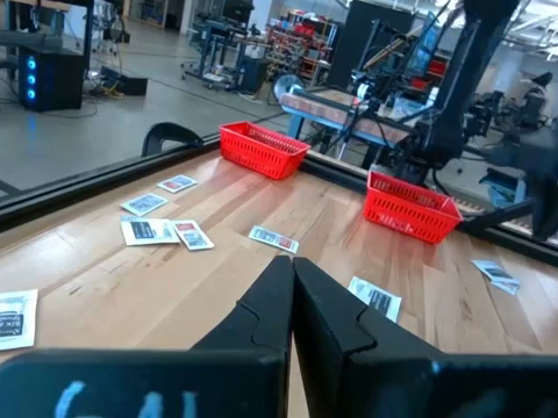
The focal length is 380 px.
### Next: depth of the surface at (280, 34) minus depth of the surface at (527, 312). In mm, please. Just the number.
3254

### Figure out whether the surface at (170, 20) or the surface at (69, 59) is nearer the camera.
surface at (69, 59)

### The surface at (322, 358) closer than the surface at (522, 280)? Answer yes or no.
Yes.

